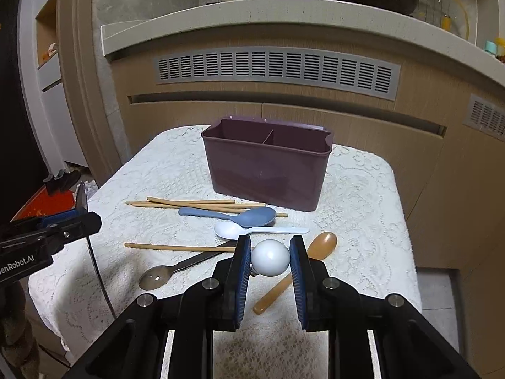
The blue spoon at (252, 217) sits 31.5 cm from the camera.
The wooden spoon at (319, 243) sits 28.0 cm from the camera.
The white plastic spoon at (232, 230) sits 30.7 cm from the camera.
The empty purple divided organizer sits 31.3 cm from the camera.
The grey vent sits 41.9 cm from the camera.
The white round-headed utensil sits 10.6 cm from the camera.
